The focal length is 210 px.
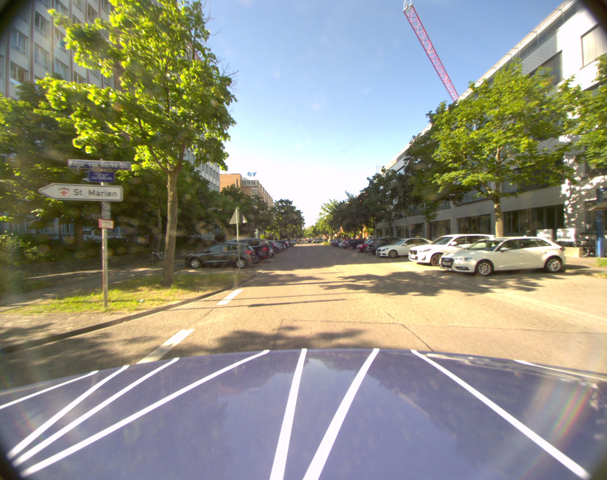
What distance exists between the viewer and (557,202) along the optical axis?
49.1ft

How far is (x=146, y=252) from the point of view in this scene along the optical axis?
17747mm

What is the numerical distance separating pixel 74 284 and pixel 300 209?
4808 cm

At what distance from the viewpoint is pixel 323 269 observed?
38.2ft

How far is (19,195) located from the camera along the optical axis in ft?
31.6

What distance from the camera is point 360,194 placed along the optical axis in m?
37.9

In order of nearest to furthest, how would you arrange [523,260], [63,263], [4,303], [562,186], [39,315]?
1. [39,315]
2. [4,303]
3. [523,260]
4. [63,263]
5. [562,186]

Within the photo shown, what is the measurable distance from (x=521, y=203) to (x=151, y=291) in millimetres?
25506

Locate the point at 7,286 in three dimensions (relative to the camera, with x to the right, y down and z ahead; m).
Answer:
(-8.92, 1.33, 6.40)

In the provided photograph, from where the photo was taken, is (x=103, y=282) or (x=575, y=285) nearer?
(x=575, y=285)

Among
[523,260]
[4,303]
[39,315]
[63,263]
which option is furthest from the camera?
[63,263]

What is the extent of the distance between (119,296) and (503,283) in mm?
12176

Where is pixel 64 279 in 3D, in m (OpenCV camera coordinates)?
(-10.32, 1.61, 9.14)

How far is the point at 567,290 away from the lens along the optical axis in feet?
20.3

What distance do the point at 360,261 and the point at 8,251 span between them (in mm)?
18410

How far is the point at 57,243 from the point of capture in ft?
43.1

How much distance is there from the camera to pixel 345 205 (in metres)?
42.9

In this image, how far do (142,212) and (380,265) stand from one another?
16.3 metres

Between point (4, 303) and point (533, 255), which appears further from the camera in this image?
point (533, 255)

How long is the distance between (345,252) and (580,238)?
54.7 feet

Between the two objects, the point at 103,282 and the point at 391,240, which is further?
the point at 391,240

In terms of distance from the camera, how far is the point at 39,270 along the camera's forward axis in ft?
33.2

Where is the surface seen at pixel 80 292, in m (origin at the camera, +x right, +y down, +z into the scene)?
(-7.34, 1.62, 6.97)
